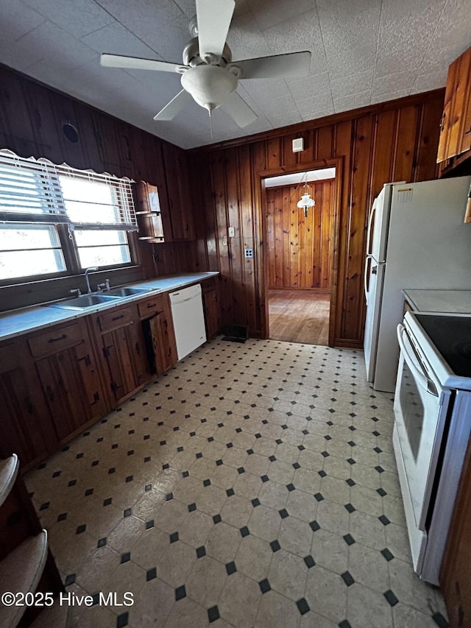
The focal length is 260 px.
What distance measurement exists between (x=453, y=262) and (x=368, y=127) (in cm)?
173

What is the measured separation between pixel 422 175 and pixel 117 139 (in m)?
3.10

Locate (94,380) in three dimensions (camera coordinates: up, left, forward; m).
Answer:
(-0.55, 1.16, 2.13)

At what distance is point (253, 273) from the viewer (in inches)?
144

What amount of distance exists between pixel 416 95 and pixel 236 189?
2.01 metres

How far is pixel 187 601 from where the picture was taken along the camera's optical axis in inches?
41.9

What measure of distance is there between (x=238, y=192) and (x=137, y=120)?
1374mm

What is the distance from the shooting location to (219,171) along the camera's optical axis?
11.5 feet

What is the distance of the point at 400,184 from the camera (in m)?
1.91

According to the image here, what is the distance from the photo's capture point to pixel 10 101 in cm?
185

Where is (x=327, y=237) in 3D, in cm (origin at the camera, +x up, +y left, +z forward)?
(176, -212, 592)

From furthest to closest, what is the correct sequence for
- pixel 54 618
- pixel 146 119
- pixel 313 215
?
pixel 313 215, pixel 146 119, pixel 54 618

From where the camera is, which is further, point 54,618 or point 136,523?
point 136,523

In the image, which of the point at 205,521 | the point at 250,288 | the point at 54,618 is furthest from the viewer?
the point at 250,288

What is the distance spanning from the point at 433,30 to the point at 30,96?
9.15 feet

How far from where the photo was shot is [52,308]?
2.10 metres

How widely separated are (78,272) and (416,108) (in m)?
3.61

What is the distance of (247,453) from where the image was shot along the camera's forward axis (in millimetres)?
1774

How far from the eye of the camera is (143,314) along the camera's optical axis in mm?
2553

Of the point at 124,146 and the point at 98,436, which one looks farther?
the point at 124,146

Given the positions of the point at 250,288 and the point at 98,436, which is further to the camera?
the point at 250,288

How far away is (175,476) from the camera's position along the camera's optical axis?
1.64 meters

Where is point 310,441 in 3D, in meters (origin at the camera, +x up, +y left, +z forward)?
(-0.91, -0.54, 1.85)
